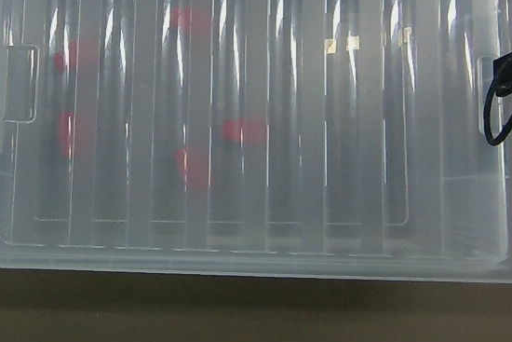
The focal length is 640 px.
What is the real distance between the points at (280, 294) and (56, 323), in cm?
29.4
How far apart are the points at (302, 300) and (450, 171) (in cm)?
26.9
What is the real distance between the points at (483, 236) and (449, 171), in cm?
7.4
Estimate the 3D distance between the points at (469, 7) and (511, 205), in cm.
21.5
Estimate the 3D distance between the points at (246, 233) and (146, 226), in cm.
10.5
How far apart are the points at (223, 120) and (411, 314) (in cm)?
36.3
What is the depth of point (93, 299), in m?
0.831
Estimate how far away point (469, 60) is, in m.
0.678
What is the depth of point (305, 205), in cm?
66.9
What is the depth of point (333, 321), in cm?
82.2
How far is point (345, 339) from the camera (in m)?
0.819
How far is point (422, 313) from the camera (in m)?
0.828
